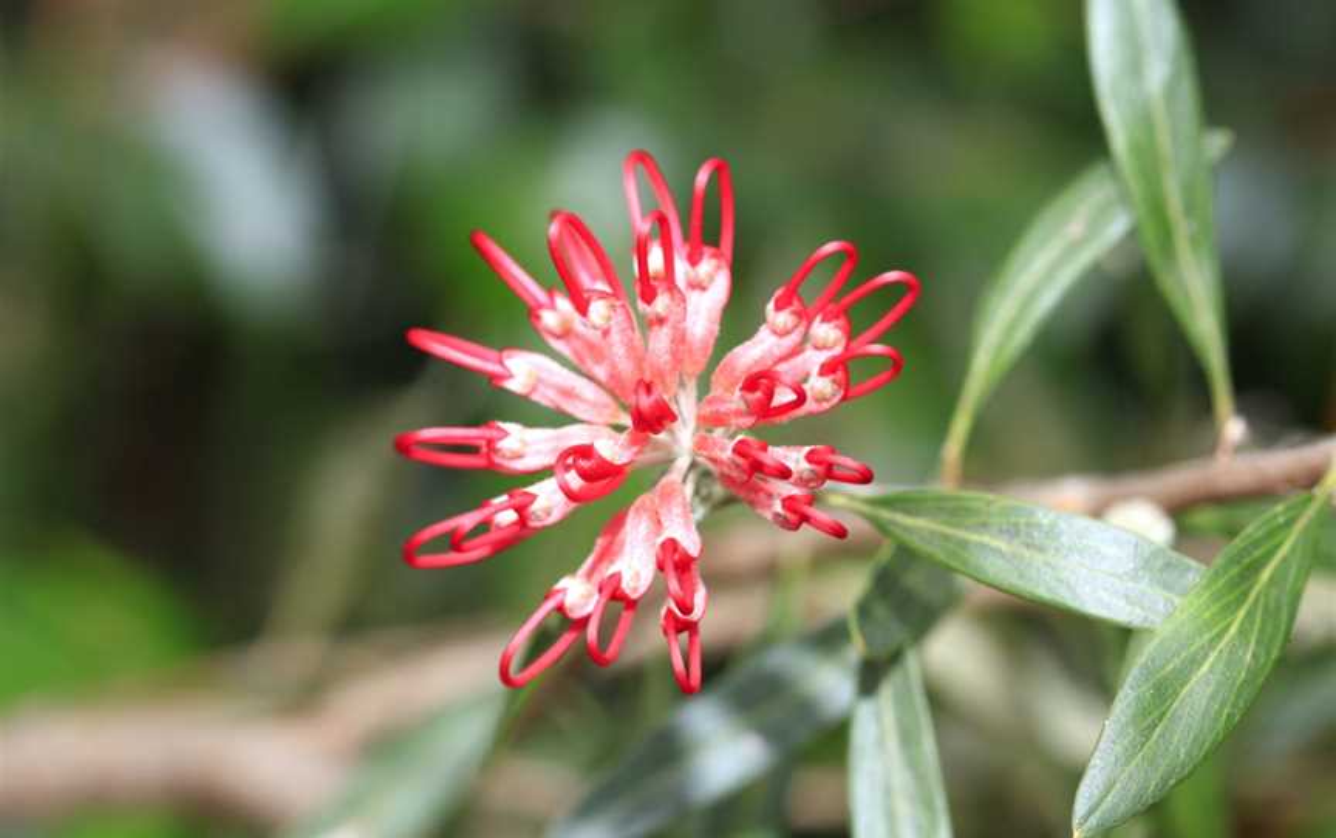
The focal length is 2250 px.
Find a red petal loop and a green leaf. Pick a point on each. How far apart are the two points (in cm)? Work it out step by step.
Red petal loop: at (467, 526), depth ≈ 17.2 cm
Green leaf: at (1035, 552), depth ≈ 16.6 cm
Gap in the image plane ≈ 4.2 cm
Depth gap = 17.2 - 16.6 = 0.6 cm
Total distance = √(gap in the image plane² + depth gap²) = √(4.2² + 0.6²) = 4.2 cm
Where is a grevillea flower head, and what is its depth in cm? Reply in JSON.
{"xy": [651, 412], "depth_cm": 16.6}
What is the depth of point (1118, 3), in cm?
19.4
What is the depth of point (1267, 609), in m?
0.160
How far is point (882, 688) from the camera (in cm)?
18.1
